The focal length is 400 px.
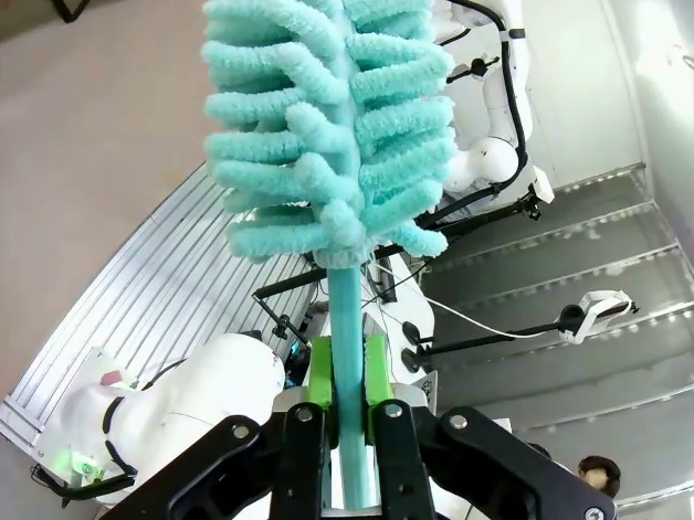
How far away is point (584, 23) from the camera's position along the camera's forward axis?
254.0 cm

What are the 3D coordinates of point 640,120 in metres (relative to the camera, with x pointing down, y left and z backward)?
(-1.294, -2.696, -2.843)

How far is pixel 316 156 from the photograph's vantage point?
9.0cm

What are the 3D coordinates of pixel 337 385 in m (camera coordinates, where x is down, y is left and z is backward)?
(0.040, 0.003, -0.124)

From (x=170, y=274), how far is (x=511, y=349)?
8.657 feet

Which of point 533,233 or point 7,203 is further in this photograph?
point 533,233

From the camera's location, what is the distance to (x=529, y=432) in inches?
87.86

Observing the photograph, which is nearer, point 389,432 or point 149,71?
point 389,432

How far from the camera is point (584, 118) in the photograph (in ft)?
10.292

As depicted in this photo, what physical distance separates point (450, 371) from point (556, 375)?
2.809 feet

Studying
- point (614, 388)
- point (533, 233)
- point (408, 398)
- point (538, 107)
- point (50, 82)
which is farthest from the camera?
point (533, 233)

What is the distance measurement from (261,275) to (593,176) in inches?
150.31

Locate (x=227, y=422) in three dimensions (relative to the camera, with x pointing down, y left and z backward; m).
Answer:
(0.045, 0.034, -0.103)

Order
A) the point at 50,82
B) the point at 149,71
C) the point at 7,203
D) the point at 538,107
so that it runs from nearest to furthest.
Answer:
the point at 7,203 < the point at 50,82 < the point at 149,71 < the point at 538,107

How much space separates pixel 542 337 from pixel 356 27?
3030mm

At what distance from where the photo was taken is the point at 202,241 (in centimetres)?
88.2

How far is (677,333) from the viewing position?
2002 mm

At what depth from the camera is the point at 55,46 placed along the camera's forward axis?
486 mm

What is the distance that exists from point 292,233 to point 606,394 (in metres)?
2.724

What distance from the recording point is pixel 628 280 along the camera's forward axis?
2.549 meters

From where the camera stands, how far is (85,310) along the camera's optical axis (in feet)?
1.966

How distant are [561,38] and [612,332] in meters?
2.430

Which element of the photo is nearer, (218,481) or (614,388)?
(218,481)
